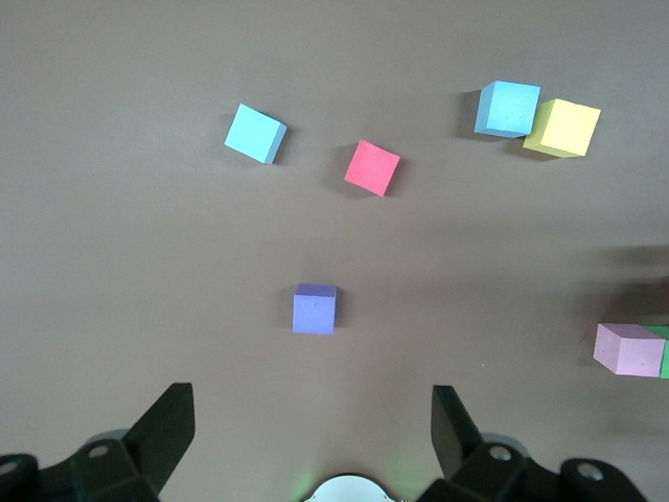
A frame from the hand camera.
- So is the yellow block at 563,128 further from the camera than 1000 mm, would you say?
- no
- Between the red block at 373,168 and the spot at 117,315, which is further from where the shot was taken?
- the spot at 117,315
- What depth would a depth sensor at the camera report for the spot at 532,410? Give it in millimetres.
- 680 mm
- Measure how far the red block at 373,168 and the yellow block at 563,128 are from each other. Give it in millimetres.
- 256 mm
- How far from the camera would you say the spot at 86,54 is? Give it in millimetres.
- 595 mm
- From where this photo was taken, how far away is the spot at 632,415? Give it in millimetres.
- 675 mm
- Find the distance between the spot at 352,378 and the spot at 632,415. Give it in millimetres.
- 475 mm
